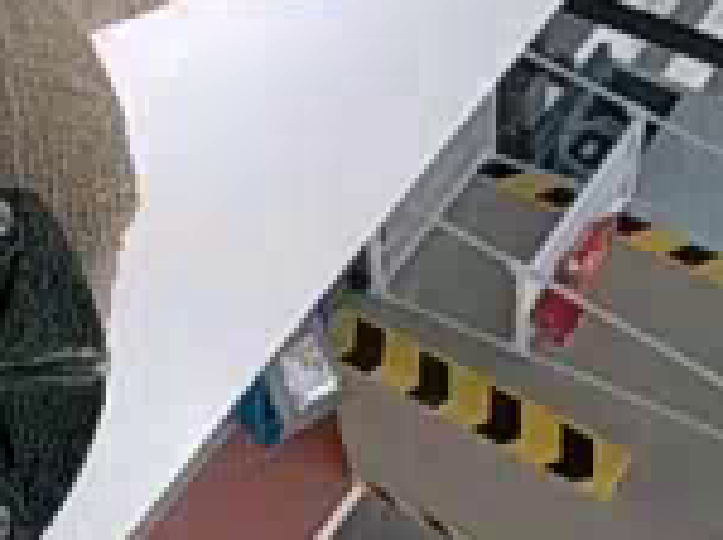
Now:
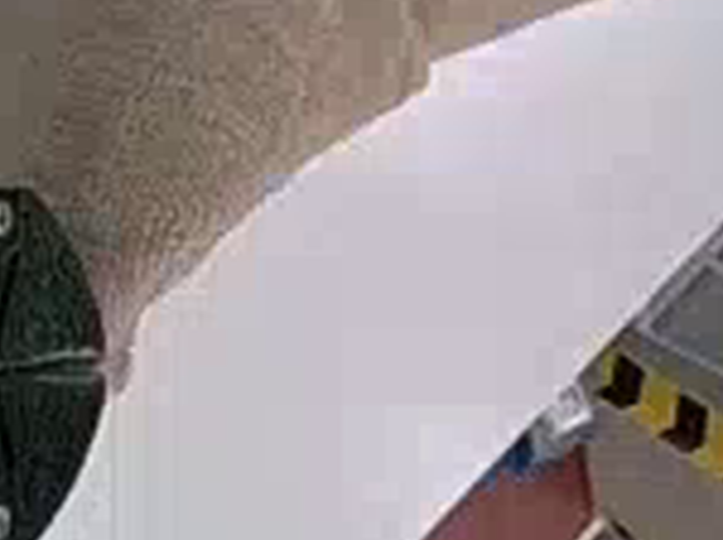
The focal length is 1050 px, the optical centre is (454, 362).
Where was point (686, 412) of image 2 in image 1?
[429, 369]
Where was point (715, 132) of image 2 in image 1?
[394, 97]
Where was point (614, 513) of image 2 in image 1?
[371, 476]
